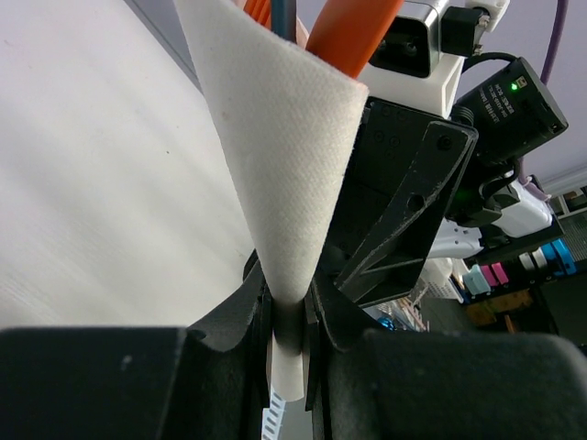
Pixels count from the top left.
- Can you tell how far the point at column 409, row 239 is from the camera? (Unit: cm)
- 21.0 cm
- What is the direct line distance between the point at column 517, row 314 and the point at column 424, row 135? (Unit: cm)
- 495.9 cm
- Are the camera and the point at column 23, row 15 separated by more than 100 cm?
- no
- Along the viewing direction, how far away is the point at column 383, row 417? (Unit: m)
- 0.034 m
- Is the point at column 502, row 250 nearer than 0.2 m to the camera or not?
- no
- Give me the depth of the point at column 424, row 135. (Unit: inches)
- 7.9 in
